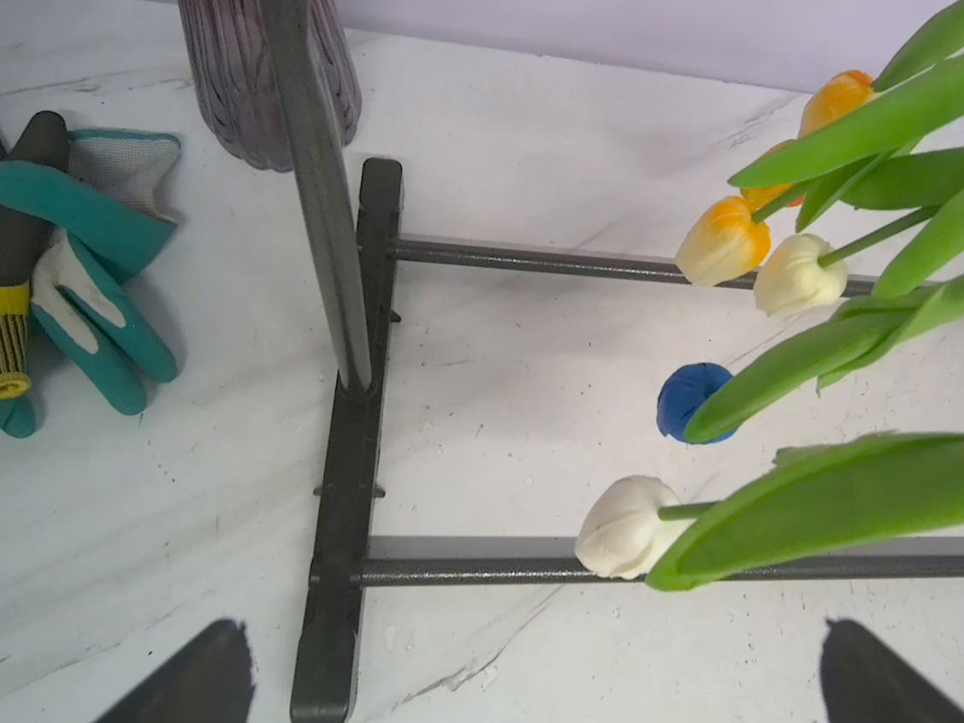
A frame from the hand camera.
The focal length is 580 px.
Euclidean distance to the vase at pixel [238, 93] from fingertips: 0.358 meters
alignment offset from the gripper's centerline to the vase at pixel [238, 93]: 0.181 meters to the left, 0.049 meters up
